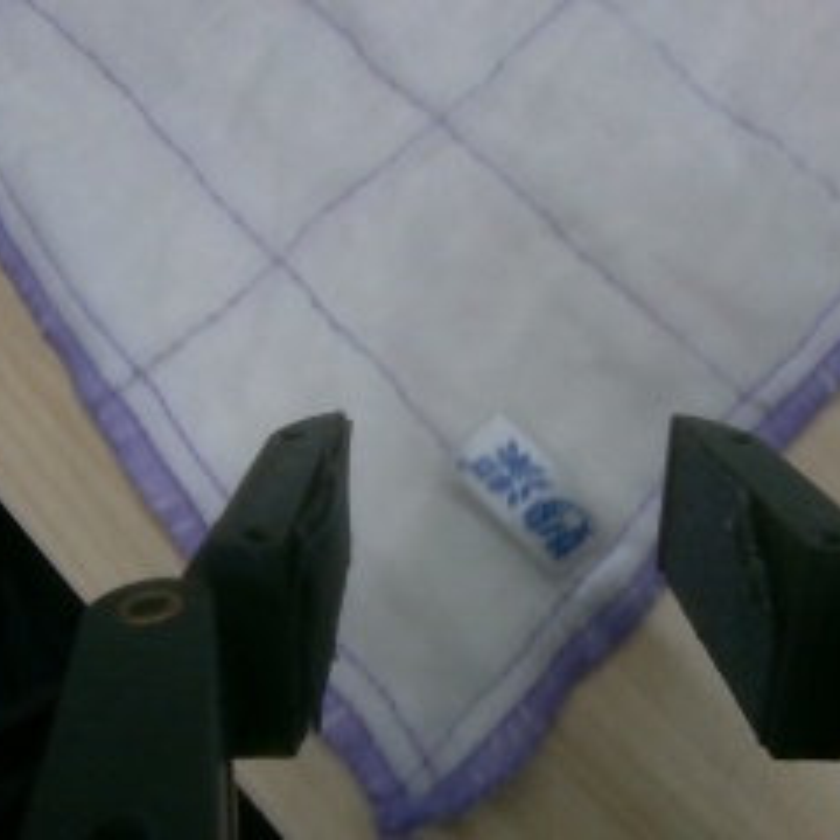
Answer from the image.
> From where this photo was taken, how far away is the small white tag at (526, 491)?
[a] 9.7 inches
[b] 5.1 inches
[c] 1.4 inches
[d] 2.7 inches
[b]
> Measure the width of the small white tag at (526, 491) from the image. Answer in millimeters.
13 millimeters
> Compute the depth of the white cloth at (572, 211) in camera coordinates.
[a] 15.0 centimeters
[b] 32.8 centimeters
[a]
